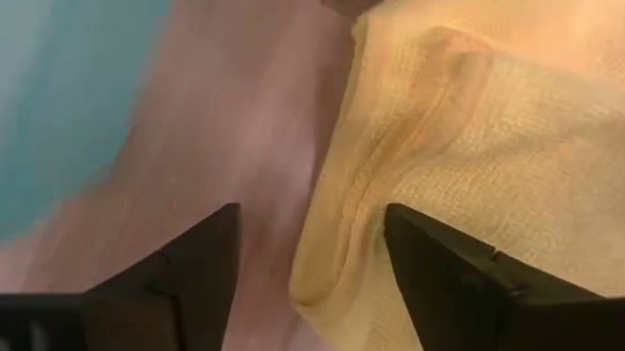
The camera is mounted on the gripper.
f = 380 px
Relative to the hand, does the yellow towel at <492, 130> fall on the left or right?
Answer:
right
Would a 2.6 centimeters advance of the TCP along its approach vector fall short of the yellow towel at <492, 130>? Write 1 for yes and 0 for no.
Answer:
0
